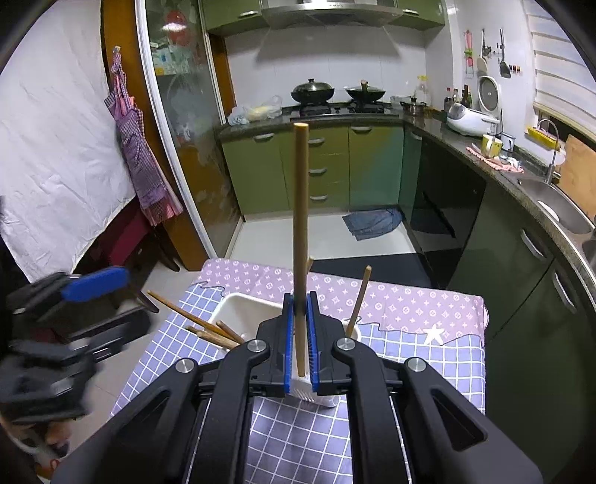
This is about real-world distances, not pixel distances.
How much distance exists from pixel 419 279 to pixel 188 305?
4.189 feet

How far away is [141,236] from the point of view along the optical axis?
1202mm

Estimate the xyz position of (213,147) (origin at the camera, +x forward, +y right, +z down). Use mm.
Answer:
(1387, -560, -667)

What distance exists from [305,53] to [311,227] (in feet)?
4.812

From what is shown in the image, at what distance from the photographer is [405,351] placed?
0.302 metres

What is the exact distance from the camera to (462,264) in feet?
2.743

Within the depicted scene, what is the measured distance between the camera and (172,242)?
1.375 m

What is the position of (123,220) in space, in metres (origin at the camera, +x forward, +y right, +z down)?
(1.038, -0.983, -0.147)

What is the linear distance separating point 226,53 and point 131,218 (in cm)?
152.2

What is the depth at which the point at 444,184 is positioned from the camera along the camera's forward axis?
933 millimetres

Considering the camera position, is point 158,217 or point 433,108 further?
point 433,108

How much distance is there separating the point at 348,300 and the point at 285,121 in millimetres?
1360

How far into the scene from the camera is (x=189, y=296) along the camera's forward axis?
445 mm

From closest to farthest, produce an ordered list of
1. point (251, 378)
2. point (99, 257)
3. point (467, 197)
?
point (251, 378)
point (467, 197)
point (99, 257)

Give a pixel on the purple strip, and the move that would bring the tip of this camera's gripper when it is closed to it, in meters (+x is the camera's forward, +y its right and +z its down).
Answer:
(402, 302), offset (0.242, 0.191, 0.064)

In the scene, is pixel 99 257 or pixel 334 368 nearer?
pixel 334 368

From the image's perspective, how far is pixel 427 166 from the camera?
3.542ft

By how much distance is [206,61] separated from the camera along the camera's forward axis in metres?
1.147
